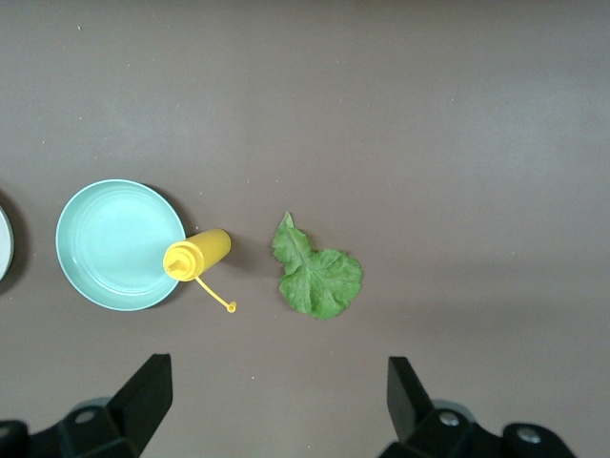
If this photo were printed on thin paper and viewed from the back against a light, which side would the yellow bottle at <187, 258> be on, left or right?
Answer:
right
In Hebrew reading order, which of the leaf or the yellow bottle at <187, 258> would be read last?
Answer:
the yellow bottle
